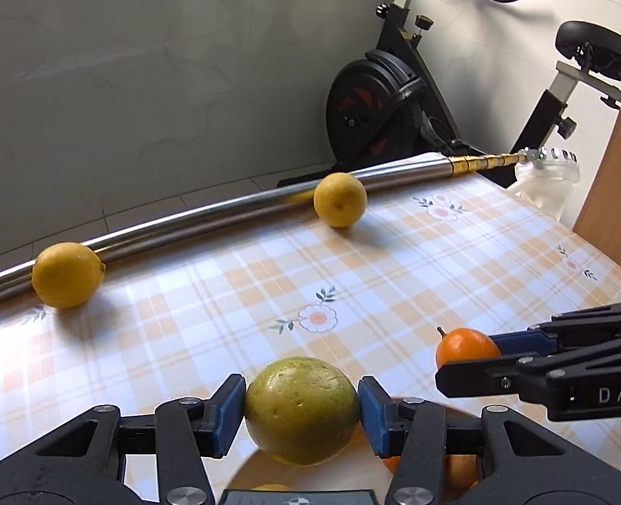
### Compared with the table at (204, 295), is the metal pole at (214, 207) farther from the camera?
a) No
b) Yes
b

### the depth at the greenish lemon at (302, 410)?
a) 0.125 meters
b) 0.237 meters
a

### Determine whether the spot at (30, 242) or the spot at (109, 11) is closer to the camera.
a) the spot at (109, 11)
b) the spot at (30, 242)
a

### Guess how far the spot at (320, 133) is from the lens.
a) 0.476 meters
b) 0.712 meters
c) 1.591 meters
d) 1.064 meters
c

